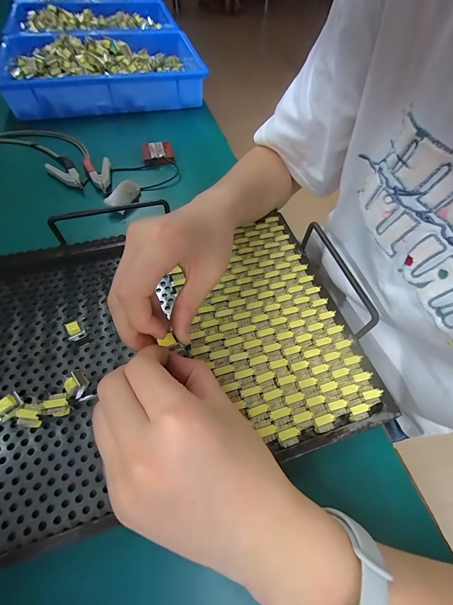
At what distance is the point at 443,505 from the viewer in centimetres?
83.2

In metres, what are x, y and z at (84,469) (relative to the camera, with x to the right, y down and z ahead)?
(-0.113, 0.133, 0.215)

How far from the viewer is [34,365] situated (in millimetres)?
256

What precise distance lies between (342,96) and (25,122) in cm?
55.4

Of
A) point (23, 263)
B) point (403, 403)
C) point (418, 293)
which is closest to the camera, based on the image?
point (418, 293)

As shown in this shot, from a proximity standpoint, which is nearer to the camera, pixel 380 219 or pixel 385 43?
pixel 385 43

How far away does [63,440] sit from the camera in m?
0.23

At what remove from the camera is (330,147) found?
27.8 cm

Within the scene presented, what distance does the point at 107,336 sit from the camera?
276 millimetres

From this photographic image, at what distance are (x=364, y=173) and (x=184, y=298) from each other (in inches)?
9.06

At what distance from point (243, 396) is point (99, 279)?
211 mm

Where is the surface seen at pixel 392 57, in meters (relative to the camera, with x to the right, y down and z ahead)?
(0.123, -0.181, 0.199)

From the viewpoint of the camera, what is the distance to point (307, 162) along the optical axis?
1.047 feet

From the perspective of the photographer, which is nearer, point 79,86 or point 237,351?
point 237,351

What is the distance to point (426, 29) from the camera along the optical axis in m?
0.18

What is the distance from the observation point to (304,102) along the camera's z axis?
0.914 feet

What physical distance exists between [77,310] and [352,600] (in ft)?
1.00

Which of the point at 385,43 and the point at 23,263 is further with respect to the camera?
the point at 23,263

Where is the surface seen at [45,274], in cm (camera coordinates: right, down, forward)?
(-20.9, -3.3, 31.0)

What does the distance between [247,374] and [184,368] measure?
0.09 m

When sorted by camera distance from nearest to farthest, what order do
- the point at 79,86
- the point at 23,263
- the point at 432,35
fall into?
the point at 432,35
the point at 23,263
the point at 79,86

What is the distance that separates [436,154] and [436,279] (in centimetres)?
9.7

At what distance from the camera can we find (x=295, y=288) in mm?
299
